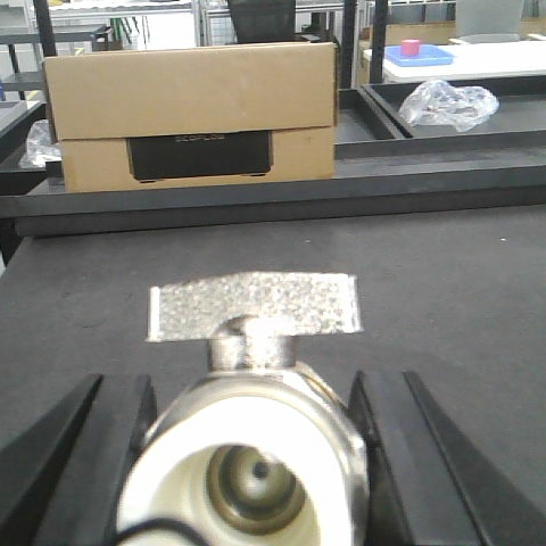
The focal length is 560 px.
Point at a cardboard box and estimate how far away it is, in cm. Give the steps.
Location: (231, 114)
Opposite edges: (56, 124), (333, 109)
Apparent size = √((333 − 56)² + (124 − 109)²) = 277 px
Physical size ≈ 46.4 cm
Depth = focal length × physical size / apparent size = 560 × 46.4 / 277 = 93.8 cm
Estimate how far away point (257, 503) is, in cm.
11.3
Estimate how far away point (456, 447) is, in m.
0.089
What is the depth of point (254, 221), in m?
1.014
